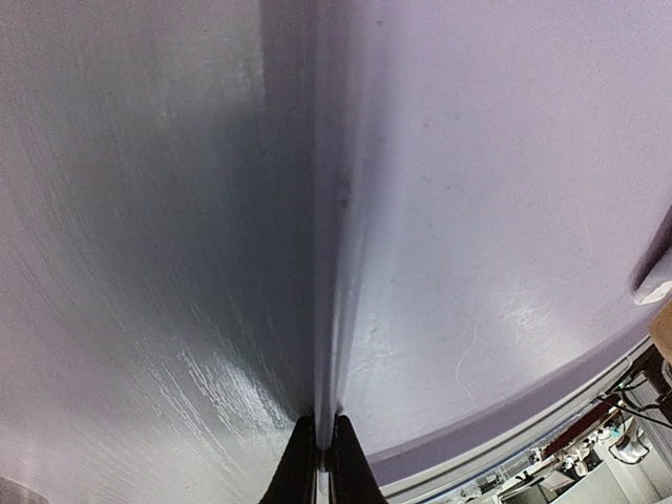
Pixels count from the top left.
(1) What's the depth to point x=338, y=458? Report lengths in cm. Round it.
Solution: Approx. 7 cm.
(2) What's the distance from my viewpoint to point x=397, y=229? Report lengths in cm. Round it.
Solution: Approx. 6 cm.
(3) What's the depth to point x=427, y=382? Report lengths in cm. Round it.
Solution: Approx. 10 cm.
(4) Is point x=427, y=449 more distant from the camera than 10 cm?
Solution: Yes.
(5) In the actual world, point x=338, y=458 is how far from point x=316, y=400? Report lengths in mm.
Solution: Approx. 17 mm.
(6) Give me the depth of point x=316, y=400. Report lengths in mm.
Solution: Approx. 83 mm.
